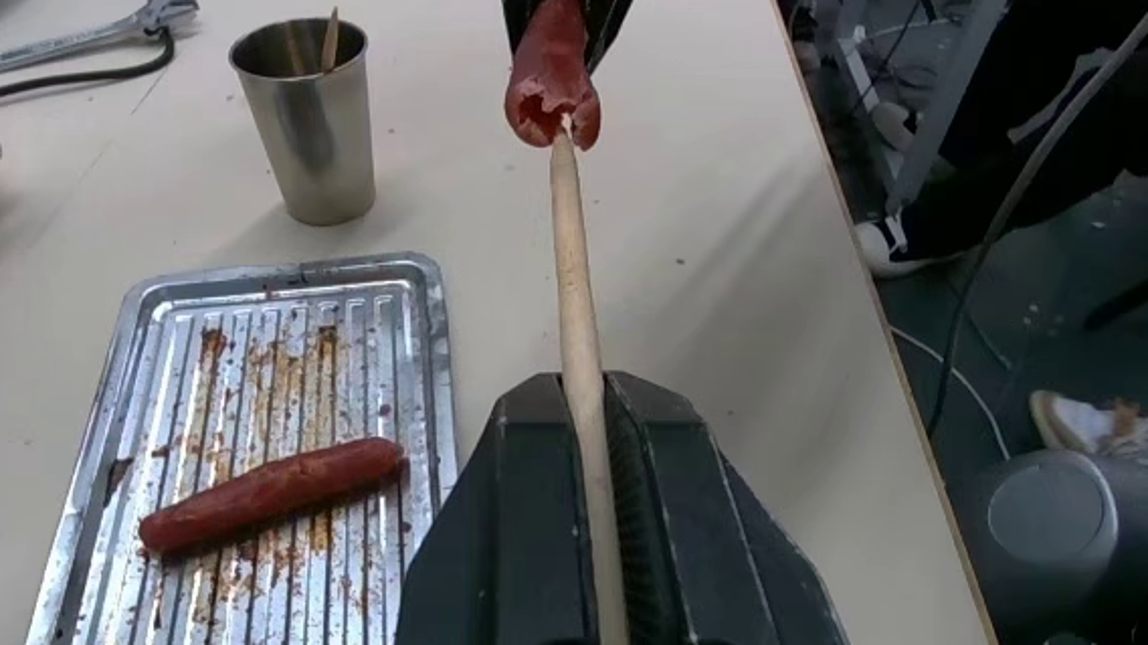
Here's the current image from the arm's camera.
**Horizontal direction for moving the wrench at [83, 39] to the wooden skewer at [577, 326]? (left/right)**
right

**If the wrench at [83, 39] were slid to the wooden skewer at [577, 326], which way would it move in the image, down or up?**
down

**With an aperture of 0.84 inches, is the gripper too narrow for the steel cup at [306, 116]?**
yes

**If the wrench at [83, 39] stays put, which way does the steel cup at [306, 116] go to reach it, right or left?**
left

**In the wrist camera image, which vertical direction is the steel cup at [306, 116] from the wooden skewer at [577, 326]? Reply with down or up.**
up

**If the steel cup at [306, 116] is the reference, is the wooden skewer at [577, 326] closer to the camera or farther away?**
closer

**In camera depth, does carrying the wooden skewer at [577, 326] to the wrench at [83, 39] take it farther from the lens or closer to the lens?**
farther

